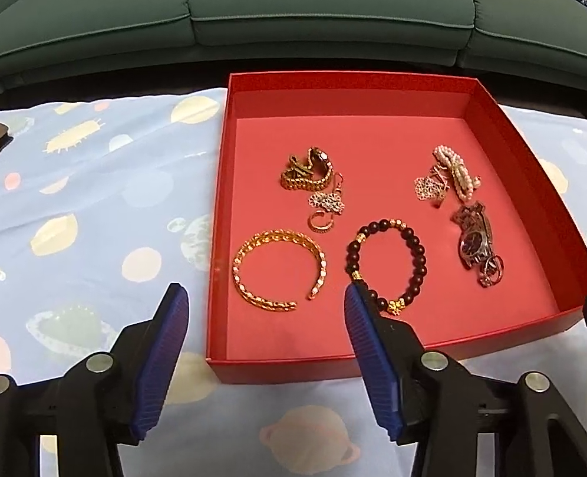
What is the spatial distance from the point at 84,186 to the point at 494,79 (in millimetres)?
1297

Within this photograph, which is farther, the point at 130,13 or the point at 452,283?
the point at 130,13

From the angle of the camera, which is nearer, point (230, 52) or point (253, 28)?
point (253, 28)

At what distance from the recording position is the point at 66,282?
8.77 inches

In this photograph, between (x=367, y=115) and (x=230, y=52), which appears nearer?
(x=367, y=115)

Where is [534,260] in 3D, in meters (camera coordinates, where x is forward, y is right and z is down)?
(0.240, 0.187, 0.022)

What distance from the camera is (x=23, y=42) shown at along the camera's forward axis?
2.217 feet

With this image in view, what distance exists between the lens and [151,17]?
2.267 feet

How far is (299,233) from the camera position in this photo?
0.24m

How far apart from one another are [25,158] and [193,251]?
22.9 centimetres

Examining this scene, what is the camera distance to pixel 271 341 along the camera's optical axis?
0.21m

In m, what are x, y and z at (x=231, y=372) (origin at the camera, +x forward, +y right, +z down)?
(0.166, -0.029, 0.065)

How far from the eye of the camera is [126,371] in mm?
74

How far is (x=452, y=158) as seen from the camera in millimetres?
284

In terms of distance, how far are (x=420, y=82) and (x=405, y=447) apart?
0.964 ft

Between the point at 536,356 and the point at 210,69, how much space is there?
1172 mm

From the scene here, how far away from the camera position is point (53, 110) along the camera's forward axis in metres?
0.34
